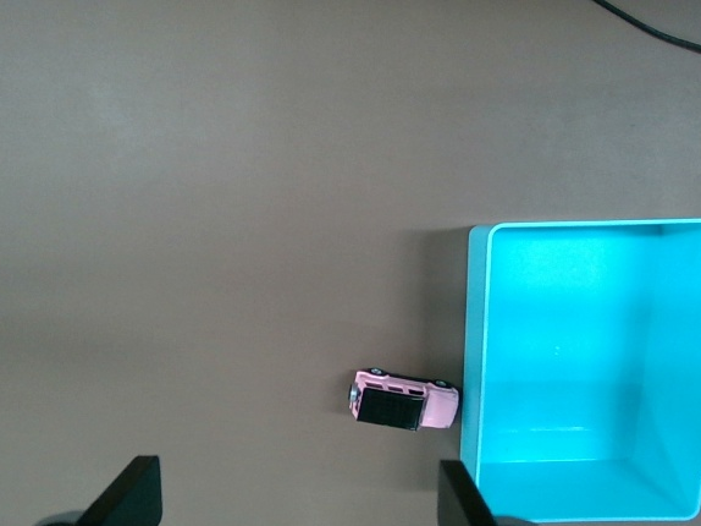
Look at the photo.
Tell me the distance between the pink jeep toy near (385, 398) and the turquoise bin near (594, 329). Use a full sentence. The direct distance between the pink jeep toy near (385, 398) and the turquoise bin near (594, 329) works out to 262 mm.
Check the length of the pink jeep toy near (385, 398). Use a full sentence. The span of the pink jeep toy near (385, 398) along its longest direction is 124 mm.
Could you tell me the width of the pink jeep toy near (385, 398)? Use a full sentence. A gripper closing on the pink jeep toy near (385, 398) needs an opening of about 59 mm.
